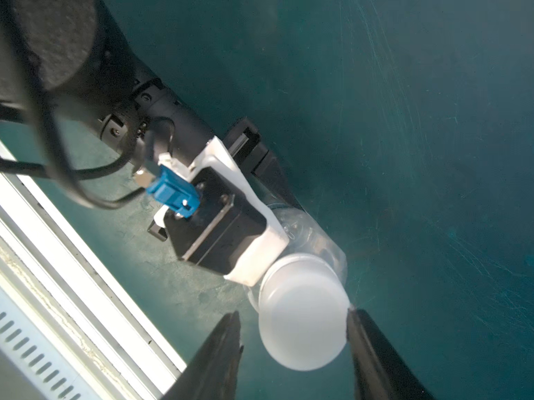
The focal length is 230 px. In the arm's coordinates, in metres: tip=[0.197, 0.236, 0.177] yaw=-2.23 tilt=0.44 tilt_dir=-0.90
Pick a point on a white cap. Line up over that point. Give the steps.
White cap: pixel (302, 313)
Going straight down, the gripper lands at: (287, 314)
Offset right in the image ~ 0.006 m
Offset up in the image ~ 0.000 m
Image right, in the arm's axes = (cos(yaw), sin(yaw)) = (cos(-2.23), sin(-2.23)) = (-0.612, -0.790)
Image up, in the arm's axes = (-sin(yaw), cos(yaw)) = (0.790, -0.612)
Move = offset right * image right + offset up * image up = 0.006 * (-0.612, -0.790) + 0.000 * (0.790, -0.612) = (-0.004, -0.005) m
Goal = tip + move = (0.197, 0.236) + (-0.004, -0.005) = (0.193, 0.231) m
Distance to move = sqrt((-0.004)**2 + (-0.005)**2) = 0.006 m
Already lined up (within 0.02 m)? 0.006 < 0.02, so yes
